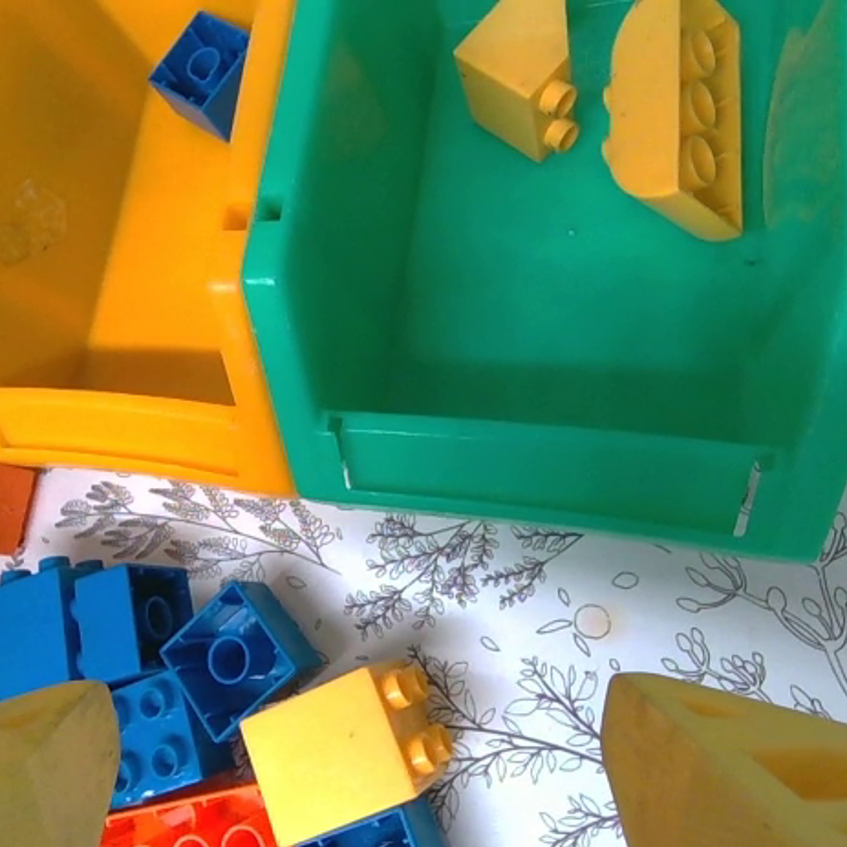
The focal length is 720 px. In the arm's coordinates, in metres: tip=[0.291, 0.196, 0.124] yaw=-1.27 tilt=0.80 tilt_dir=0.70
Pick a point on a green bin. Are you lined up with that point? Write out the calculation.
Green bin: at (531, 458)
Spot straight below the gripper: (508, 675)
Offset right in the picture ≈ 0.017 m
Offset up in the picture ≈ 0.048 m
Picture right, in the arm's axes = (cos(yaw), sin(yaw)) = (cos(-1.27), sin(-1.27)) = (0.296, -0.955)
Picture up, in the arm's axes = (-sin(yaw), cos(yaw)) = (0.955, 0.296)
Move = offset right × picture right + offset up × picture up = 0.017 × (0.296, -0.955) + 0.048 × (0.955, 0.296) = (0.051, -0.002) m
Target = tip + move = (0.291, 0.196) + (0.051, -0.002) = (0.342, 0.194) m
Length of the move = √(0.051² + (-0.002)²) = 0.051 m
Lined up (within 0.02 m)? 0.051 ≥ 0.02, so no
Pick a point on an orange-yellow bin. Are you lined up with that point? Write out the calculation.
Orange-yellow bin: at (74, 394)
Spot straight below the gripper: (508, 675)
Offset right in the picture ≈ -0.112 m
Offset up in the picture ≈ 0.081 m
Picture right, in the arm's axes = (cos(yaw), sin(yaw)) = (cos(-1.27), sin(-1.27)) = (0.296, -0.955)
Picture up, in the arm's axes = (-sin(yaw), cos(yaw)) = (0.955, 0.296)
Move = offset right × picture right + offset up × picture up = -0.112 × (0.296, -0.955) + 0.081 × (0.955, 0.296) = (0.044, 0.131) m
Target = tip + move = (0.291, 0.196) + (0.044, 0.131) = (0.335, 0.327) m
Length of the move = √(0.044² + 0.131²) = 0.138 m
Lined up (within 0.02 m)? 0.138 ≥ 0.02, so no
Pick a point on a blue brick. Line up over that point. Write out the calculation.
Blue brick: at (200, 70)
Spot straight below the gripper: (508, 675)
Offset right in the picture ≈ -0.087 m
Offset up in the picture ≈ 0.206 m
Picture right, in the arm's axes = (cos(yaw), sin(yaw)) = (cos(-1.27), sin(-1.27)) = (0.296, -0.955)
Picture up, in the arm's axes = (-sin(yaw), cos(yaw)) = (0.955, 0.296)
Move = offset right × picture right + offset up × picture up = -0.087 × (0.296, -0.955) + 0.206 × (0.955, 0.296) = (0.171, 0.144) m
Target = tip + move = (0.291, 0.196) + (0.171, 0.144) = (0.462, 0.340) m
Length of the move = √(0.171² + 0.144²) = 0.224 m
Lined up to begin with (within 0.02 m)? 0.224 ≥ 0.02, so no
